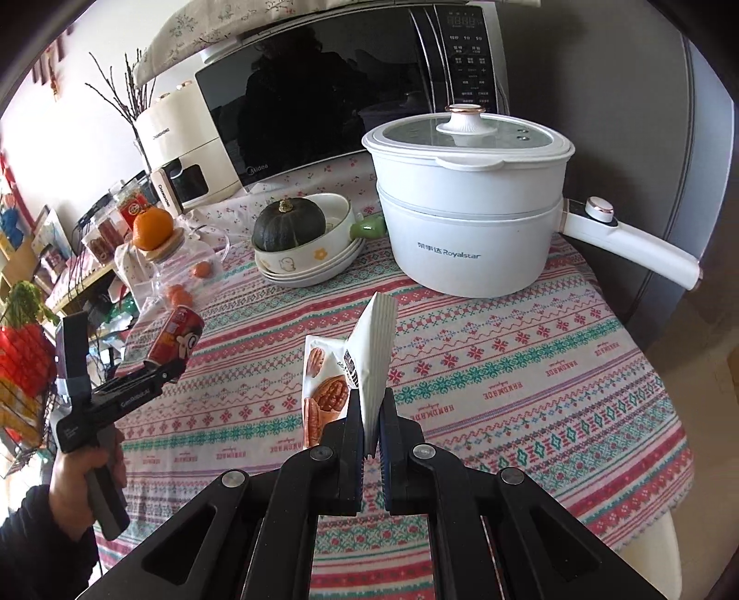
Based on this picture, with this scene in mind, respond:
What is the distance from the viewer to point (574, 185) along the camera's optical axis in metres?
0.405

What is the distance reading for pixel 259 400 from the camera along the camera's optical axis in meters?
0.292

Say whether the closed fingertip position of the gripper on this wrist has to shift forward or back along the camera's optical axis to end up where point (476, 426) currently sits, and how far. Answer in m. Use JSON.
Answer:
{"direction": "forward", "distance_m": 0.099}

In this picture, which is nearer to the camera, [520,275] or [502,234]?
[502,234]

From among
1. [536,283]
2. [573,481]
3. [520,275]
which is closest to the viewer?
[573,481]

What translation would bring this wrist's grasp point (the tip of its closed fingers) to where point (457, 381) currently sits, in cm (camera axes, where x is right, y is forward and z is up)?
(8.2, 13.2, -1.8)

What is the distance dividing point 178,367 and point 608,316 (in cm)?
50.5

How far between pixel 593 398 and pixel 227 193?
0.703m

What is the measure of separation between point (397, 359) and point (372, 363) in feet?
0.593

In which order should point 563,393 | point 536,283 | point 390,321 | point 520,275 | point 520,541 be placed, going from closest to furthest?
point 520,541 < point 390,321 < point 563,393 < point 520,275 < point 536,283

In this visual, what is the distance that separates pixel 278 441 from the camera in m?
0.257

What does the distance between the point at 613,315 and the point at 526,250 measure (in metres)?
0.155

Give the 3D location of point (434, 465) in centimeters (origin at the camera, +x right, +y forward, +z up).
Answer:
(1.7, 6.9, -3.8)

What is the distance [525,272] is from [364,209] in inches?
12.28

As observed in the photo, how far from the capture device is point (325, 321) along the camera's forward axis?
0.346 meters

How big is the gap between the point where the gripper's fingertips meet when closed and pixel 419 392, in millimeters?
143

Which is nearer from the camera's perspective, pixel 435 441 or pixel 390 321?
pixel 390 321

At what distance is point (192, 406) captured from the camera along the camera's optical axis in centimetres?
30.1

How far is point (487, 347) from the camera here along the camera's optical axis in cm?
27.7

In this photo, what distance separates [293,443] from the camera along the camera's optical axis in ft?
0.829

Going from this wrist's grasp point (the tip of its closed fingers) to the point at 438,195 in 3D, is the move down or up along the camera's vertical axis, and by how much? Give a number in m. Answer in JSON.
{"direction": "up", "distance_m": 0.149}

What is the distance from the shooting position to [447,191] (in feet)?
0.707

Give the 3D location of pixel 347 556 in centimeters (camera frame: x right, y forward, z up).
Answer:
(-2.0, 17.5, -18.9)

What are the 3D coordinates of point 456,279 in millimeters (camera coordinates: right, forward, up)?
(90, 292, 48)

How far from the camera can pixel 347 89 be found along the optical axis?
12.31 inches

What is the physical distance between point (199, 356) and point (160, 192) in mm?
360
